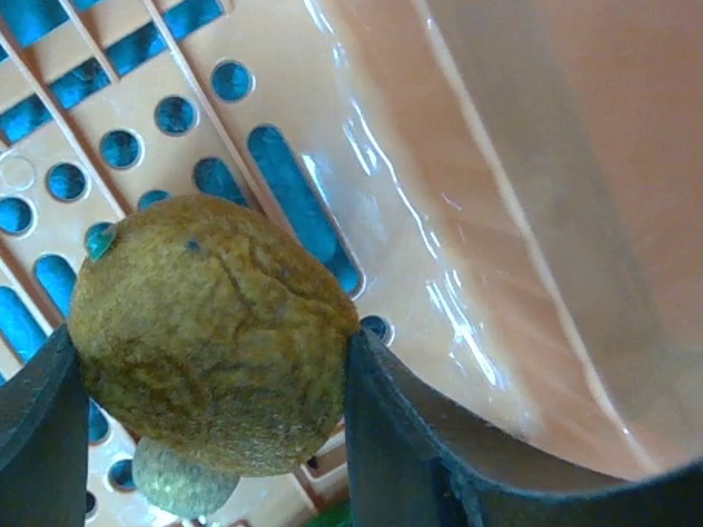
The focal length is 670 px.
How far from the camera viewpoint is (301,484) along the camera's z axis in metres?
0.189

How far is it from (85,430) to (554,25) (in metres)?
0.169

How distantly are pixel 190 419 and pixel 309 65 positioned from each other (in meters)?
0.091

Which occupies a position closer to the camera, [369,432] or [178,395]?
[369,432]

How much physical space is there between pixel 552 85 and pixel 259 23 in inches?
3.44

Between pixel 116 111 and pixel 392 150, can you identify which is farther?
pixel 392 150

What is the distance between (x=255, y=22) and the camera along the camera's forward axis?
158 millimetres

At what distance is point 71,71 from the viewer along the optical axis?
5.87 inches

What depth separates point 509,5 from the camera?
187 mm

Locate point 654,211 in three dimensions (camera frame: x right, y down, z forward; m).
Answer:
(0.092, -0.016, 0.226)

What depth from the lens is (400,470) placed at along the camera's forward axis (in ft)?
0.244

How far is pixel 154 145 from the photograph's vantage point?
0.159m

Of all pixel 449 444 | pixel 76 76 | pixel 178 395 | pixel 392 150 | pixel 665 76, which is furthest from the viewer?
pixel 665 76

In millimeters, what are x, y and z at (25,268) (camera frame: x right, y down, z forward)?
(-82, 1, 158)

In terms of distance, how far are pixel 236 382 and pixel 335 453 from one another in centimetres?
4.2

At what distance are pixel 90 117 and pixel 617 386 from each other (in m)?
0.136

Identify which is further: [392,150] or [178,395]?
[392,150]

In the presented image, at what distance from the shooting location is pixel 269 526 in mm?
192

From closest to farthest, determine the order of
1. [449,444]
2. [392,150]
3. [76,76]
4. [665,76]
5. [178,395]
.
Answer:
[449,444] < [178,395] < [76,76] < [392,150] < [665,76]

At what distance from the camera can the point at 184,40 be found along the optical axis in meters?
0.155

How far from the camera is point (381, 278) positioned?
185mm

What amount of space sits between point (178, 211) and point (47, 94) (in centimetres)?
4.8

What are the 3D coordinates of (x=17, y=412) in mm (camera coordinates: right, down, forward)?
(-48, 21, 89)
